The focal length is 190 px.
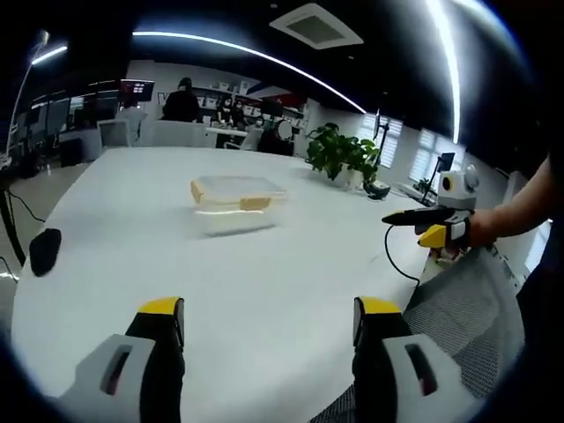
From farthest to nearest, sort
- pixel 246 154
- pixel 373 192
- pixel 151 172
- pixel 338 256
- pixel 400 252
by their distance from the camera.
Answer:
pixel 246 154 > pixel 373 192 > pixel 151 172 > pixel 400 252 > pixel 338 256

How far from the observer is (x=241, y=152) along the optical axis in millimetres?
1153

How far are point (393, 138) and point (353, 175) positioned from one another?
5437mm

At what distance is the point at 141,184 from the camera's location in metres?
0.42

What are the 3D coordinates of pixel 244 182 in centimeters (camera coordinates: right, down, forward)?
(-6.7, -6.0, 36.8)

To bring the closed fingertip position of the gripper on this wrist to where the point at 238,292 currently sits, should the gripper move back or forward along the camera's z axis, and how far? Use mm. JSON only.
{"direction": "forward", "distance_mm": 94}

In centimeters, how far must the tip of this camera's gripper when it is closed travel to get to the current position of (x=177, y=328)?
7.2

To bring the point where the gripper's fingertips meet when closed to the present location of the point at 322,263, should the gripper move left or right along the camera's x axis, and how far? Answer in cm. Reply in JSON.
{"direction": "right", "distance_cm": 8.2}

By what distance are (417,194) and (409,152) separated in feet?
8.46

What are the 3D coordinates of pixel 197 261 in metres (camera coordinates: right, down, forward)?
(-0.116, 0.070, 0.247)

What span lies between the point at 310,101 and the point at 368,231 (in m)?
6.92

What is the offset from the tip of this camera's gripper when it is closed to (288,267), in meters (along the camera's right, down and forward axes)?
(0.020, 0.036, 0.162)

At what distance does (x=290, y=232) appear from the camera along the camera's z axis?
0.39 m

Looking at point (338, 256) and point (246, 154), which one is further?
point (246, 154)

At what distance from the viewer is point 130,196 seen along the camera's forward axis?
0.35 meters

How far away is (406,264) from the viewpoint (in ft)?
1.20

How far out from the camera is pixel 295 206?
0.52 m

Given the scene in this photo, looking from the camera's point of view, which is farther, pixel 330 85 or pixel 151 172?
pixel 330 85

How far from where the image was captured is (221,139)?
3.24 m

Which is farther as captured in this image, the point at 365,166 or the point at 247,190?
the point at 365,166

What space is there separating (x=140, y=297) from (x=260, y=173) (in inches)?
26.25

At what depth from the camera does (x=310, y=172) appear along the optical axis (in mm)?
1058

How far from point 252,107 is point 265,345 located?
636.6 cm

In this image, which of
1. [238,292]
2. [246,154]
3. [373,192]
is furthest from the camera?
[246,154]

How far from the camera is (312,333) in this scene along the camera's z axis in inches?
7.22

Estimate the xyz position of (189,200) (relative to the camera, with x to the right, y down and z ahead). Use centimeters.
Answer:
(-20.7, -2.9, 40.4)

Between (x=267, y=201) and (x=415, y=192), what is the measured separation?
3.61m
